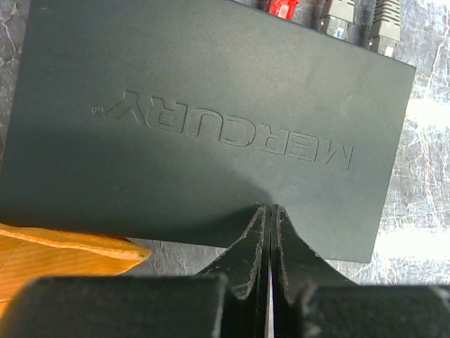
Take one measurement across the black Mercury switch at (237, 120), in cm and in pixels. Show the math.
Real size ≈ 15.7 cm
Opposite edges: (17, 81), (396, 149)
Size in the image = √((396 - 17)² + (149 - 81)²) = 385 px
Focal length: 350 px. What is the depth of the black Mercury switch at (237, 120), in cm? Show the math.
Depth = focal length · real size / size in the image = 350 · 15.7 / 385 = 14.3 cm
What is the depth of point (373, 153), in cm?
16.8
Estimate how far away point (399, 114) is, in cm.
17.0
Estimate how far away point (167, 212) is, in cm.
14.0
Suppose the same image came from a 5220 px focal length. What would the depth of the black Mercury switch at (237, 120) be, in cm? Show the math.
Depth = focal length · real size / size in the image = 5220 · 15.7 / 385 = 212.9 cm
